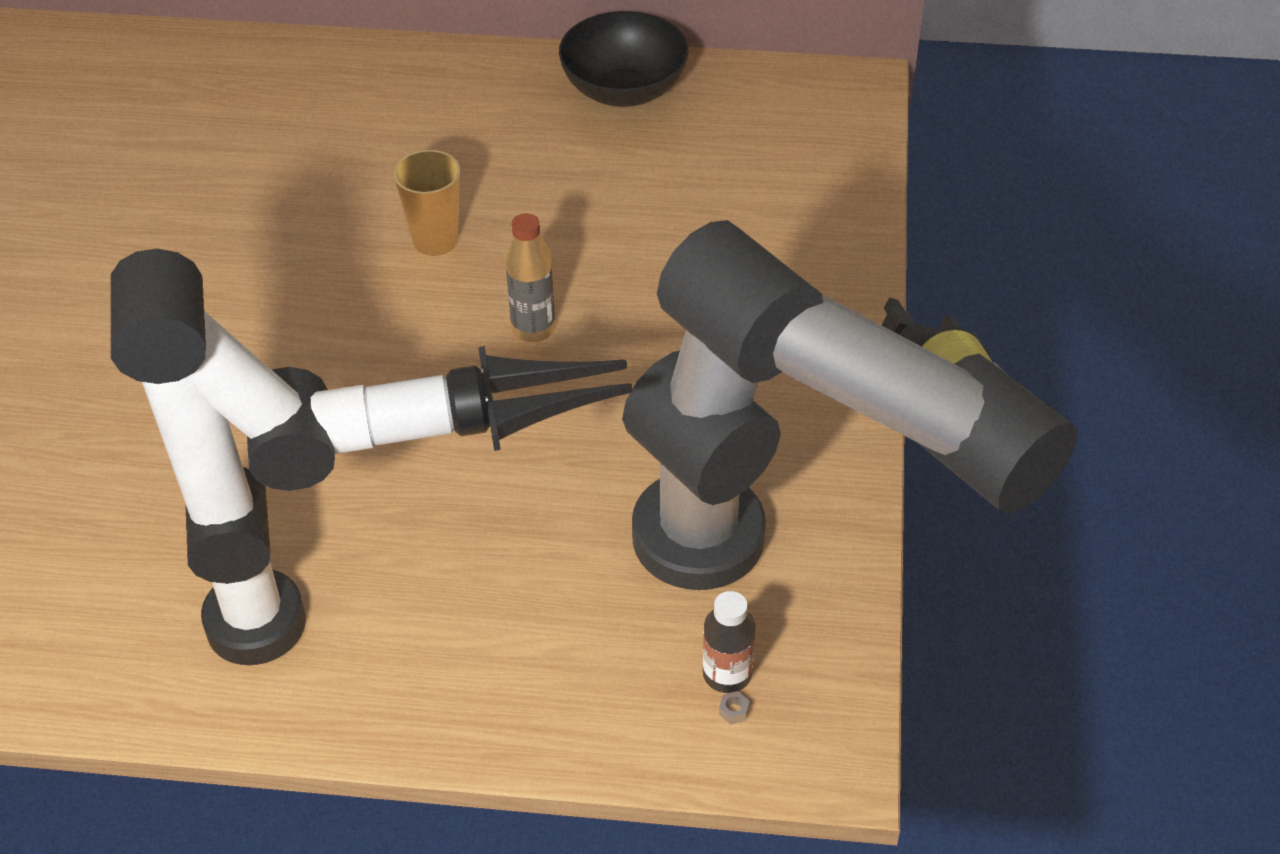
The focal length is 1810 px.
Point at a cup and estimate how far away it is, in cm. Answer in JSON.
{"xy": [430, 199], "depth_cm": 205.1}
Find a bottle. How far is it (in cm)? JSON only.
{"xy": [728, 644], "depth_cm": 166.5}
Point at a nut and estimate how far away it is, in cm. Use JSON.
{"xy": [734, 700], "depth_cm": 171.0}
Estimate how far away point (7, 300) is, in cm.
208.6
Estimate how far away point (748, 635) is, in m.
1.669
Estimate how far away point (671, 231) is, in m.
2.154
